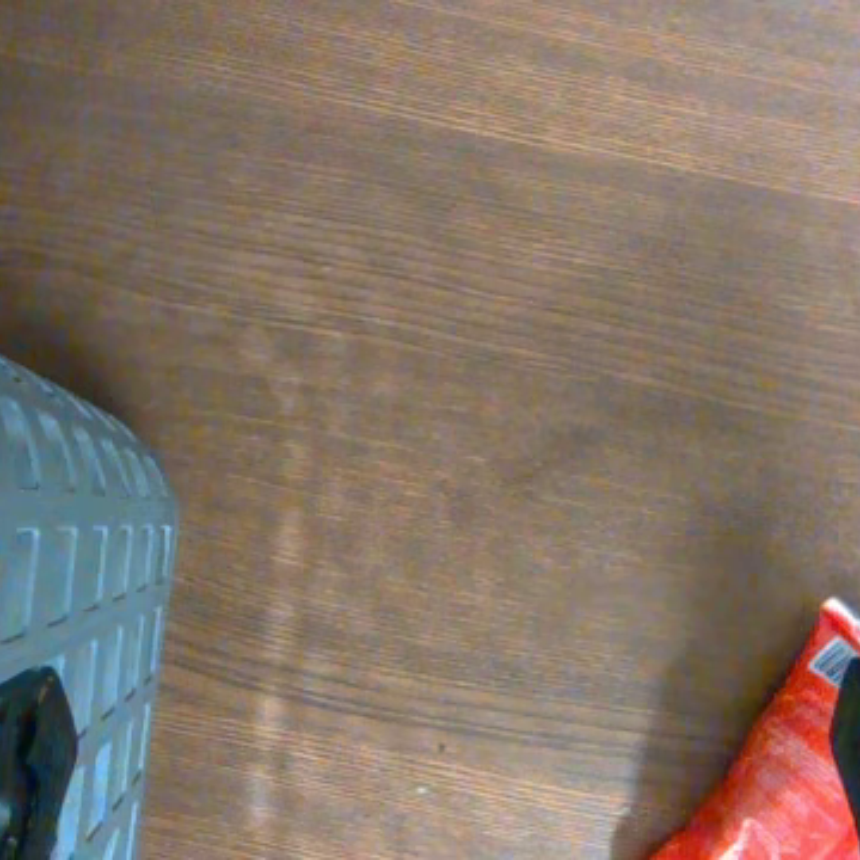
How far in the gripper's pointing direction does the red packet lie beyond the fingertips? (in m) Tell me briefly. About 0.137 meters, forward only.
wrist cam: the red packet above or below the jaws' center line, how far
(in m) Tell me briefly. Estimate: 0.199 meters down.
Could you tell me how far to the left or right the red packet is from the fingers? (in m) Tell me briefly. It comes to 0.124 meters right.
